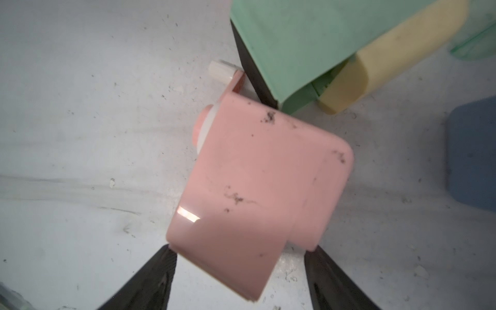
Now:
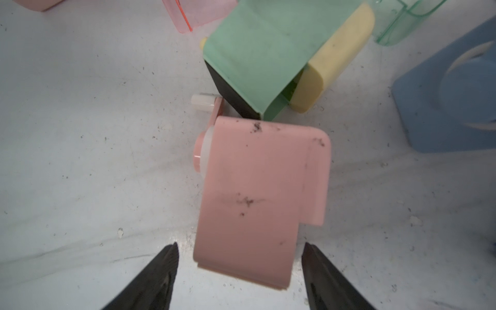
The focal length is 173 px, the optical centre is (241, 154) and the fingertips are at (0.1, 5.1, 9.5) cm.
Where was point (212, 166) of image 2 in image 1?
[207, 146]
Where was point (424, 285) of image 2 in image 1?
out of view
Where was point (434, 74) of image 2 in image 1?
out of view
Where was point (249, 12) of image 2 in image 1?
out of view
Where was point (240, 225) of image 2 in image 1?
[222, 221]
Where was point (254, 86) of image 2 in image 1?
[279, 67]
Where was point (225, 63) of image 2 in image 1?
[253, 28]
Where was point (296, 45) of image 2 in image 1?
[349, 24]
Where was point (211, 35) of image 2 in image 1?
out of view
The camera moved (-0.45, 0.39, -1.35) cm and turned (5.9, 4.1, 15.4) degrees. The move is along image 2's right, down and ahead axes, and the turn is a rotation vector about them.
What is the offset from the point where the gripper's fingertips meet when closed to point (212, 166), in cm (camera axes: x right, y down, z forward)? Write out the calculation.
In image 1: (207, 146)
Lens distortion: small
With the camera's turn undone = (207, 146) rotated by (-5.9, -4.1, -15.4) degrees = (195, 175)
Disparity in x = 195 - 212 = -17 px
Pixels from centre = 195 - 241 = -46 px
Depth = (focal length * move right - pixels from centre * move ahead) / disparity = (173 * (-0.45) - (-46) * (-1.35)) / (-17) = (-77.85 - 62.1) / (-17) = -139.95 / (-17) = 8.2 cm
Right of the camera = (x - centre x) * depth / focal length = (212 - 241) * 8.2 / 173 = -1.4 cm
Down from the camera = (y - centre y) * depth / focal length = (166 - 154) * 8.2 / 173 = 0.6 cm
From the fingertips = (right, down, depth) - fingertips = (-1.4, 0.6, 8.2) - (0.1, 5.1, 9.5) = (-1.5, -4.5, -1.3) cm
Between the fingers? no
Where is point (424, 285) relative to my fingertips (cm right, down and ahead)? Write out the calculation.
In image 1: out of view, so can't triangulate
Depth ≈ 12.2 cm
Right of the camera ≈ 13.0 cm
Down from the camera ≈ 8.6 cm
From the fingertips = (right, down, depth) - fingertips = (13.0, 8.6, 12.2) - (0.1, 5.1, 9.5) = (12.9, 3.5, 2.7) cm
Between the fingers? no
